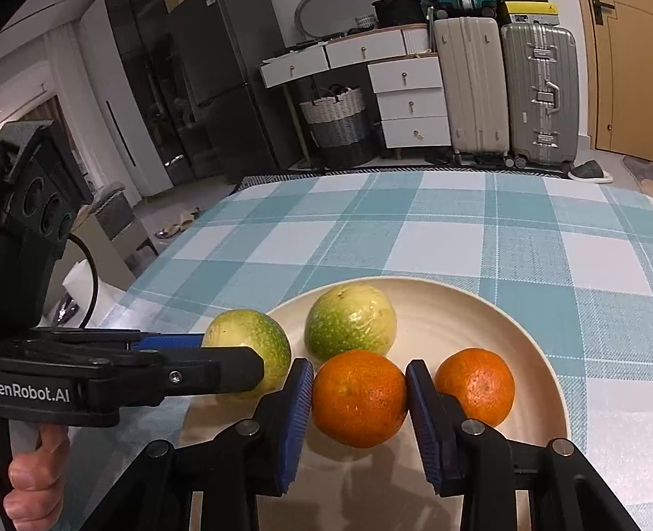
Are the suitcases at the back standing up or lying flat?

The suitcases are standing upright.

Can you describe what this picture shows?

Black gripper jaws reach around an orange fruit on a pale plate that also holds another orange fruit and two green ones, on a blue and white checked tablecloth, with suitcases and white drawers in the background.

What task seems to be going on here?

Picking up fruit from a plate

Is the orange mandarin at 359,399 at less than 0.2 meters from the camera? Reply YES or NO.

YES

From the camera, how far is pixel 453,48?

From where the picture was taken, pixel 453,48 is about 1.169 meters away.

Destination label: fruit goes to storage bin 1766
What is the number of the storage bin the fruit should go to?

Bin 1766

